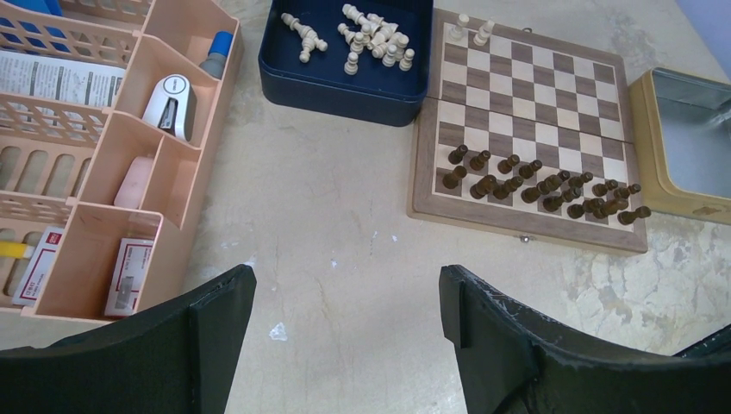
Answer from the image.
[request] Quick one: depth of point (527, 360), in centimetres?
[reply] Around 7 cm.
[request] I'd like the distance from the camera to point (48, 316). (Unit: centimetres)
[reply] Around 25 cm.
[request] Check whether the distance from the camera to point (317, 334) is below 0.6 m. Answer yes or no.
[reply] Yes.
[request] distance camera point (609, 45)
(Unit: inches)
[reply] Around 22 in.
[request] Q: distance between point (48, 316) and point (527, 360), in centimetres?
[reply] Around 31 cm.
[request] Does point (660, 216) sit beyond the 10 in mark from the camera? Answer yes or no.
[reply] Yes.
